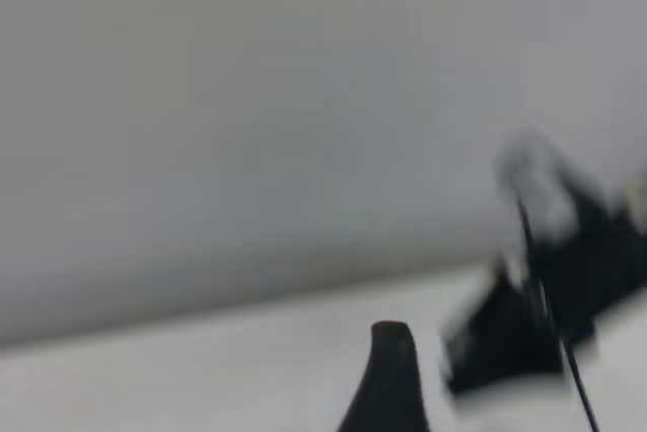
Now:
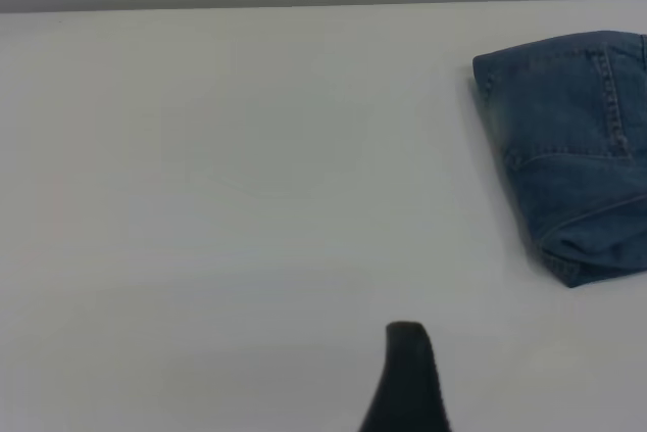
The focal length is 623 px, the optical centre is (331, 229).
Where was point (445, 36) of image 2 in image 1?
[247, 376]
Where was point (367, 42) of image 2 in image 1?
[162, 397]
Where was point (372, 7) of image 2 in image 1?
[165, 344]
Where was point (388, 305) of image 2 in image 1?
out of view
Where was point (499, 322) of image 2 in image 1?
out of view
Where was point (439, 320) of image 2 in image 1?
out of view
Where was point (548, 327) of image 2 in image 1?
out of view
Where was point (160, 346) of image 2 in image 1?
out of view
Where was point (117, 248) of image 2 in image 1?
out of view
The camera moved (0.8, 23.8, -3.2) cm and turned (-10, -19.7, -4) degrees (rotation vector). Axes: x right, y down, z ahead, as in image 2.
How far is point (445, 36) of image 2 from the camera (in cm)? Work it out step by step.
Match in image 1: (247, 376)
Lens distortion: small
With the camera's turn undone = (247, 376) rotated by (10, 19.7, 4) degrees = (457, 266)
Parallax in y = 266 - 36 = 230 px
Pixels from centre = 266 - 229 = 37 px
Depth = (focal length · move down - pixels from centre · move ahead) / parallax = (623 · 23.8 - 37 · (-3.2)) / 230 = (14827.4 - (-118.4)) / 230 = 14945.8 / 230 = 65.0 cm
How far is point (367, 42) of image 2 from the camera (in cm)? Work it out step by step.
Match in image 1: (162, 397)
Lens distortion: small
With the camera's turn undone = (162, 397) rotated by (10, 19.7, 4) degrees = (375, 276)
Parallax in y = 276 - 42 = 234 px
Pixels from centre = 276 - 229 = 47 px
Depth = (focal length · move down - pixels from centre · move ahead) / parallax = (623 · 23.8 - 47 · (-3.2)) / 234 = (14827.4 - (-150.4)) / 234 = 14977.8 / 234 = 64.0 cm
